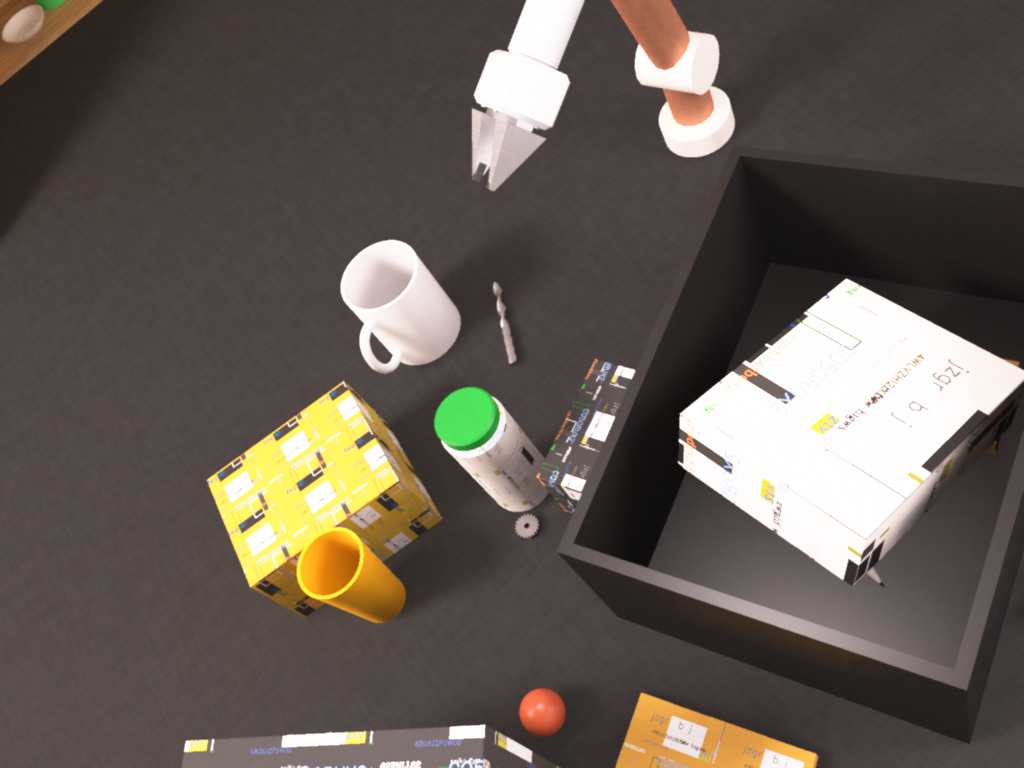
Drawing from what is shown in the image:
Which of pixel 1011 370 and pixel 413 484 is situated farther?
pixel 413 484

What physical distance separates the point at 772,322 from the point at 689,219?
0.548 feet

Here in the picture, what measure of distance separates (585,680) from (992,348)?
1.532 feet

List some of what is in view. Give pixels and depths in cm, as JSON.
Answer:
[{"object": "jar", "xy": [491, 448], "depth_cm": 93.0}, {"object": "cup", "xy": [337, 568], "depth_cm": 101.8}]

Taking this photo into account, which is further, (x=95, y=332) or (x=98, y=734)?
(x=95, y=332)

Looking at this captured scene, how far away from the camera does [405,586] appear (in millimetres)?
1048

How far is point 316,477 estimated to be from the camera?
1027 mm

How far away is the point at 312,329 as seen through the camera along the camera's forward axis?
1264 millimetres

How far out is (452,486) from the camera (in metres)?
1.085

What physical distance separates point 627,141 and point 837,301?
1.389ft

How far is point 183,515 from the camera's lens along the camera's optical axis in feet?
3.928

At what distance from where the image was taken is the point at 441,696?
0.978 meters

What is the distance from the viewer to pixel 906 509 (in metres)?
0.760

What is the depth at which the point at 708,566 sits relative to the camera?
0.942 metres

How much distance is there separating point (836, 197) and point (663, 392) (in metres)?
0.233

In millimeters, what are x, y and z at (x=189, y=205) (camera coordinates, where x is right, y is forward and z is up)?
(-445, 1463, 246)

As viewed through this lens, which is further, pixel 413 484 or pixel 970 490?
pixel 413 484

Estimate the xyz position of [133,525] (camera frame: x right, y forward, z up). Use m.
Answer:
(-0.435, 1.217, -0.163)
